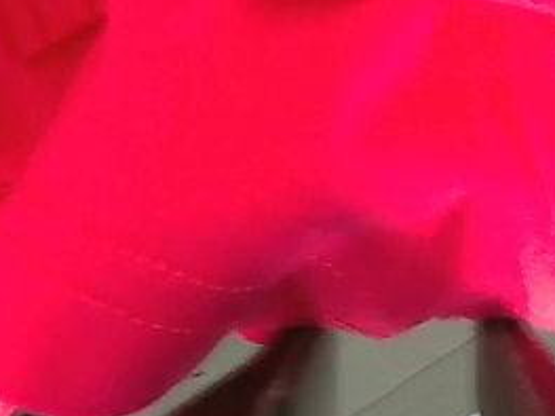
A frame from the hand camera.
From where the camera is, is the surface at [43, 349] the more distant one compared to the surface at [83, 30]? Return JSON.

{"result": false}

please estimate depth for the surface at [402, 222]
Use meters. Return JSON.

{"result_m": 0.121}

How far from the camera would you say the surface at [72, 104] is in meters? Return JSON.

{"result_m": 0.112}

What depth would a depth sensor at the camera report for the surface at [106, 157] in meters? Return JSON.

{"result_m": 0.111}

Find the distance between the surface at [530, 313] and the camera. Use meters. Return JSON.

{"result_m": 0.135}

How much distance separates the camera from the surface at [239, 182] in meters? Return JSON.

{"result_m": 0.111}

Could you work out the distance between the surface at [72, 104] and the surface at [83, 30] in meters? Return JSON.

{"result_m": 0.034}

